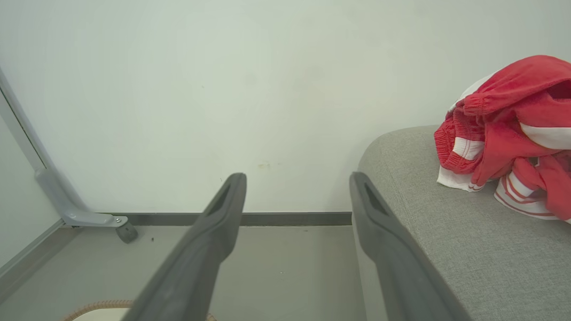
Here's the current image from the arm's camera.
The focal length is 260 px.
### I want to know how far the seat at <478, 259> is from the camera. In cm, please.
23 cm

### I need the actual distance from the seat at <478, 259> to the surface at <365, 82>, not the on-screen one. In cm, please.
43 cm

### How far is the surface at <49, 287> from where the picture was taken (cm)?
69 cm

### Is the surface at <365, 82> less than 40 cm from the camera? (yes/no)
No

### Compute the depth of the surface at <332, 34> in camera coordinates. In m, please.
0.53 m

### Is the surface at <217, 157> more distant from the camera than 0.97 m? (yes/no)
No

